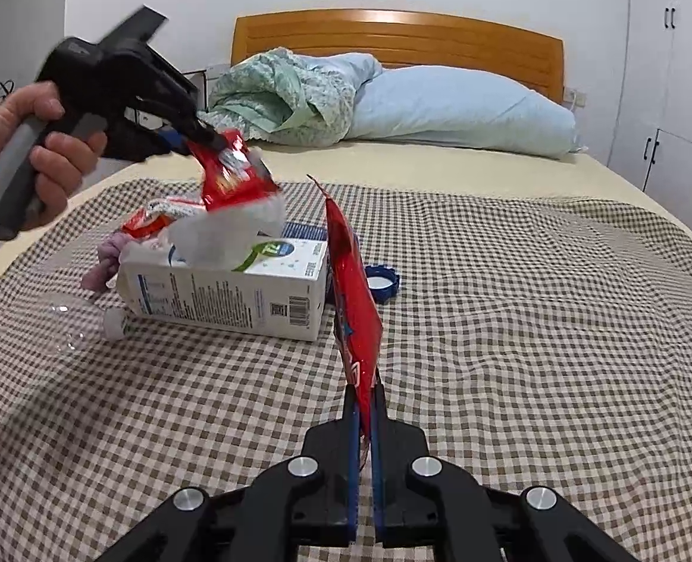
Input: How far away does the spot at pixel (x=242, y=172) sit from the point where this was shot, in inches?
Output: 11.9
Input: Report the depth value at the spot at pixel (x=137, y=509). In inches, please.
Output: 7.1
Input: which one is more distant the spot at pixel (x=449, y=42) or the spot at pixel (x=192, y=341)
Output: spot at pixel (x=449, y=42)
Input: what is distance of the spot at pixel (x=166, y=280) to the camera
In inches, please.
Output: 12.7
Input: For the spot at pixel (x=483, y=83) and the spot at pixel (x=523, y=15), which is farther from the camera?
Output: spot at pixel (x=523, y=15)
